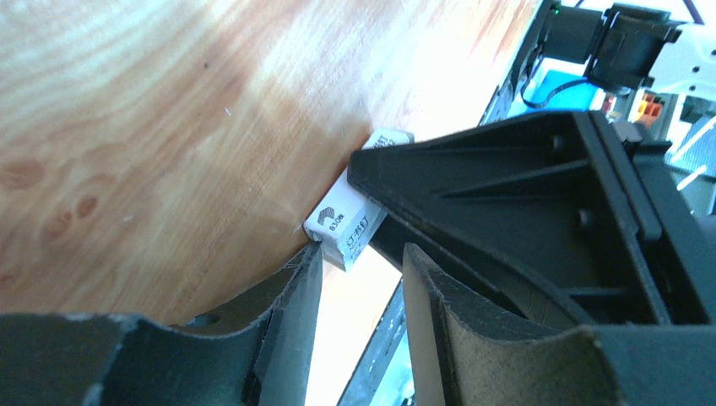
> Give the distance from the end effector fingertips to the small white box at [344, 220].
Approximately 0.7 inches
